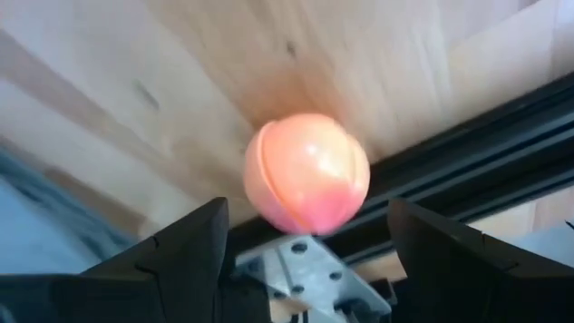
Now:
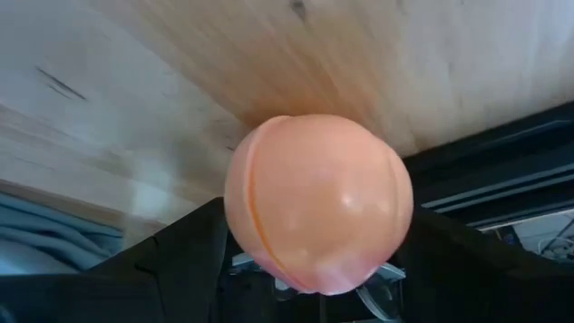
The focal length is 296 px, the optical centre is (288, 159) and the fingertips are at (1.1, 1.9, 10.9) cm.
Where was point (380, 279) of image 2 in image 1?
[368, 310]
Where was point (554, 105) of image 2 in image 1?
[462, 121]
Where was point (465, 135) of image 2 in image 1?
[408, 146]
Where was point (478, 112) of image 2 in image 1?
[410, 125]
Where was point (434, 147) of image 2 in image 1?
[388, 157]
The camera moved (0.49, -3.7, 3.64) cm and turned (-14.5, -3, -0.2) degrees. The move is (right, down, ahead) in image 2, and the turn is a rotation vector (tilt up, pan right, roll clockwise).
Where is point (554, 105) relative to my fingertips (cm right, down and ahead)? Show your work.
Match in image 1: (462, 121)
Lens distortion: small
Corrected for the turn = (462, 121) rotated by (14.5, 3, 0.2) degrees = (497, 38)
Shift in y = 38 - 105 = -67 px
Pixels from centre = 38 - 159 = -121 px
Depth = (focal length * move down - pixels from centre * move ahead) / shift = (296 * (-3.7) - (-121) * 3.64) / (-67) = (-1095.2 - (-440.44)) / (-67) = -654.76 / (-67) = 9.8 cm
Right of the camera = (x - centre x) * depth / focal length = (554 - 288) * 9.8 / 296 = 8.8 cm
Down from the camera = (y - centre y) * depth / focal length = (105 - 159) * 9.8 / 296 = -1.8 cm
From the fingertips = (right, down, depth) - fingertips = (8.8, -1.8, 9.8) - (1.1, 1.9, 10.9) = (7.7, -3.7, -1.1) cm
Is that point where the fingertips would close? no
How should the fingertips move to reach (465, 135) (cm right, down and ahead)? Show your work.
Match in image 1: (408, 146)
Lens distortion: small
Corrected for the turn = (408, 146) rotated by (14.5, 3, 0.2) degrees = (433, 68)
Shift in y = 68 - 135 = -67 px
Pixels from centre = 68 - 159 = -91 px
Depth = (focal length * move down - pixels from centre * move ahead) / shift = (296 * (-3.7) - (-91) * 3.64) / (-67) = (-1095.2 - (-331.24)) / (-67) = -763.96 / (-67) = 11.4 cm
Right of the camera = (x - centre x) * depth / focal length = (465 - 288) * 11.4 / 296 = 6.8 cm
Down from the camera = (y - centre y) * depth / focal length = (135 - 159) * 11.4 / 296 = -0.9 cm
From the fingertips = (right, down, depth) - fingertips = (6.8, -0.9, 11.4) - (1.1, 1.9, 10.9) = (5.7, -2.8, 0.5) cm
Is that point where the fingertips would close? no
